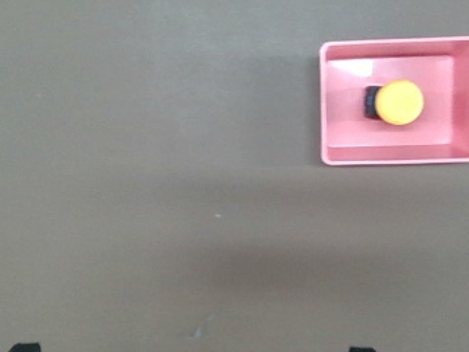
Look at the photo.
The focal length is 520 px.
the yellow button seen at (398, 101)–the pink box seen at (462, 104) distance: 4 in
